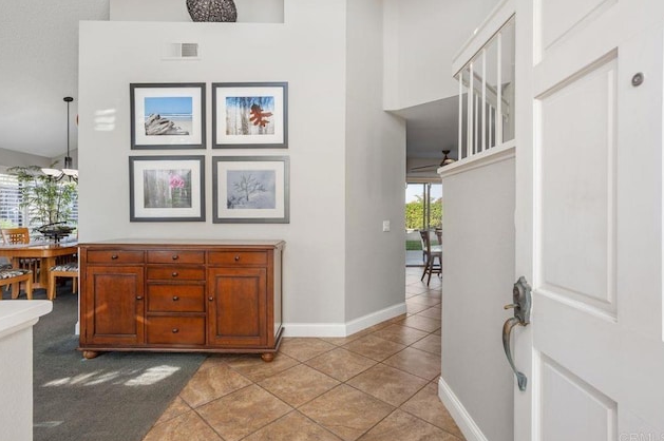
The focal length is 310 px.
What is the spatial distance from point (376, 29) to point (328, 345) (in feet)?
11.1

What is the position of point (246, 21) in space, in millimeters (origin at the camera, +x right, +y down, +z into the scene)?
(-934, -2177, 3444)

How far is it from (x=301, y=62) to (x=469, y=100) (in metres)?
1.92

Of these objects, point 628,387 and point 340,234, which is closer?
point 628,387

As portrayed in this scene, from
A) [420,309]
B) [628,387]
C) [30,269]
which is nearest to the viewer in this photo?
[628,387]

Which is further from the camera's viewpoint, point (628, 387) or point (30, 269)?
point (30, 269)

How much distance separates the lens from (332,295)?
3.18m

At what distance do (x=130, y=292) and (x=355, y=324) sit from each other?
2.08 meters

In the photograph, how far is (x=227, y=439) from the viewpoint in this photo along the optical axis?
1.71 metres

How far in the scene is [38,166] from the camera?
7100 millimetres

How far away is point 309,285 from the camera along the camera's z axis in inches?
125

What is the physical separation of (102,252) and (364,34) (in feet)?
10.8

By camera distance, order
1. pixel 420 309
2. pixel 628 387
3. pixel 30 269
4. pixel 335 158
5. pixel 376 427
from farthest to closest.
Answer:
1. pixel 30 269
2. pixel 420 309
3. pixel 335 158
4. pixel 376 427
5. pixel 628 387

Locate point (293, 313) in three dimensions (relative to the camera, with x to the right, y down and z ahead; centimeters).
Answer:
(-38, 94, 317)

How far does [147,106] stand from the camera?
314 cm

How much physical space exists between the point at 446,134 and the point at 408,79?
5.69ft

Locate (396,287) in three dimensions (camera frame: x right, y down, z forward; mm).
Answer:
(777, 807, 3781)

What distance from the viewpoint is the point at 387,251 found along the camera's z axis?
3.69 m

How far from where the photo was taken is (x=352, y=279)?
326 centimetres

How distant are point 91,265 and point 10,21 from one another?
3594 mm

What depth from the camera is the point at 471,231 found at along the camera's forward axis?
1713 millimetres

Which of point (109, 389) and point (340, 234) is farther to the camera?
point (340, 234)

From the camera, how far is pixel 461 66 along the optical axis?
71.8 inches
